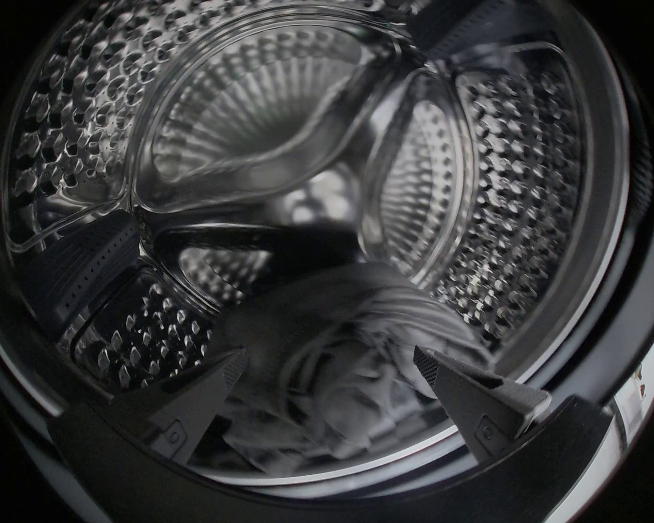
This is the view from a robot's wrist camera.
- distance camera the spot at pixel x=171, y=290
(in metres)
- 0.203 metres
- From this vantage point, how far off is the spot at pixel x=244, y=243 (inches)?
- 8.2 inches
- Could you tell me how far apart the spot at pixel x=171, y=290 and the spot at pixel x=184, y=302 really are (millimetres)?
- 27 millimetres
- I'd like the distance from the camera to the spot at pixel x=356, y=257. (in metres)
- 0.233 metres
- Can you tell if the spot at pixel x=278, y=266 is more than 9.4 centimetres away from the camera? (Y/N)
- Y
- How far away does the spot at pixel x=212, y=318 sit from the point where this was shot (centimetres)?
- 24.3 centimetres
